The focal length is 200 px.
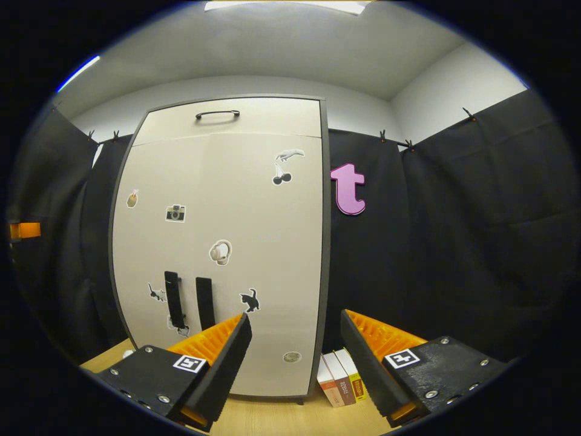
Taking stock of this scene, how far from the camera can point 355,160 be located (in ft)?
3.267

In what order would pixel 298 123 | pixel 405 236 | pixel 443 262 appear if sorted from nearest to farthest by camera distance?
pixel 298 123 < pixel 443 262 < pixel 405 236

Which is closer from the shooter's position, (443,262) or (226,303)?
(226,303)

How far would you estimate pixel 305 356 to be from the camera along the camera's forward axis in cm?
31.4

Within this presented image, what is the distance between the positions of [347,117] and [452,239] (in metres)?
1.811

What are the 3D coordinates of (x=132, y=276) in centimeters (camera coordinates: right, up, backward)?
(-33.7, -13.8, -28.9)

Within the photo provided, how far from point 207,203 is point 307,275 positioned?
0.239m

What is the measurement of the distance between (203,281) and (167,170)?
265 millimetres

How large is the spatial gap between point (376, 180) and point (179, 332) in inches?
43.12

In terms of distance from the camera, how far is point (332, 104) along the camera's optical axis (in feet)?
6.051

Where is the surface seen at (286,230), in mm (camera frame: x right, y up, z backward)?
(-7, -26, -351)

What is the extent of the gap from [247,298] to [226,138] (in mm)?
365

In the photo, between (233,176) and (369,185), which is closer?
(233,176)

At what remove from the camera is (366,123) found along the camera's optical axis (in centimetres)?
185.7

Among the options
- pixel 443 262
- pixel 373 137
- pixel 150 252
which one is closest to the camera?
pixel 150 252

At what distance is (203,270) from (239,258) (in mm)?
75

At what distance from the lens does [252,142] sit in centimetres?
36.9

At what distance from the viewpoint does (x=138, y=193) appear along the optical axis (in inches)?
12.56

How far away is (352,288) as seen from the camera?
0.789m

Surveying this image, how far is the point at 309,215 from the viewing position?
36.1cm

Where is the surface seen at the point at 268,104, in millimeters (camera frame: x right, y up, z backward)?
(-54, 315, -394)

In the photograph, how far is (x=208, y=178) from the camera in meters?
0.343

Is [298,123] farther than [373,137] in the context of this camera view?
No
